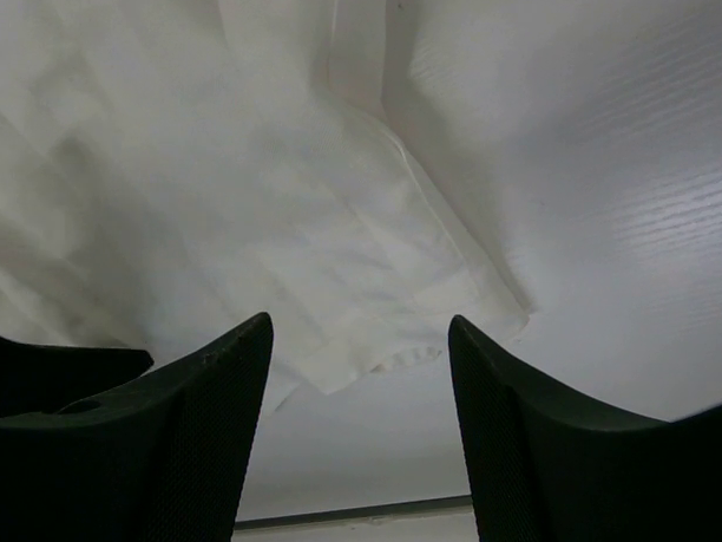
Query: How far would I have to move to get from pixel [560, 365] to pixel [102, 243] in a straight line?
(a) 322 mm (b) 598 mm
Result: a
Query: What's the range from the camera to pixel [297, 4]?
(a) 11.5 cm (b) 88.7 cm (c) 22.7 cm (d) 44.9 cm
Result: c
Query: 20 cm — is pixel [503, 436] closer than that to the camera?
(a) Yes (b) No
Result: a
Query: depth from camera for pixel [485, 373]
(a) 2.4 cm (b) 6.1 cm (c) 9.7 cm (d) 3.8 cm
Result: c
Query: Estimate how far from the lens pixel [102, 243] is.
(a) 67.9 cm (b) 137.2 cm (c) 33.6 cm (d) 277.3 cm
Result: c
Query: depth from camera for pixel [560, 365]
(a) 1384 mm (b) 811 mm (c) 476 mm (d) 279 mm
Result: d
